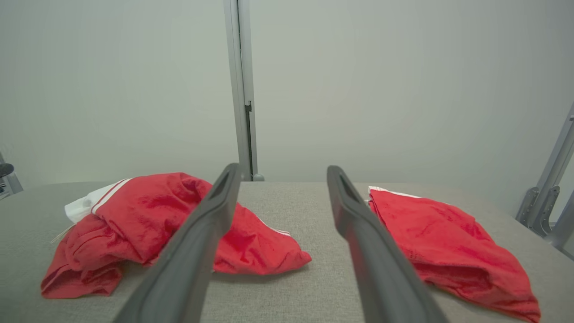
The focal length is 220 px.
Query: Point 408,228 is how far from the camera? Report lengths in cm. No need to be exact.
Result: 26 cm.
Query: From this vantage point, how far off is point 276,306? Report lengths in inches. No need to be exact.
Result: 9 in.
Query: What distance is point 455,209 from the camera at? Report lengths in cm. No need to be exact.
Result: 31 cm.
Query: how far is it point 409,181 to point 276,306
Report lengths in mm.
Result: 692 mm.
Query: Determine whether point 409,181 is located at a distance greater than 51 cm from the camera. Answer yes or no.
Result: Yes.
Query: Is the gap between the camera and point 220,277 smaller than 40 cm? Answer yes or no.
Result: Yes.
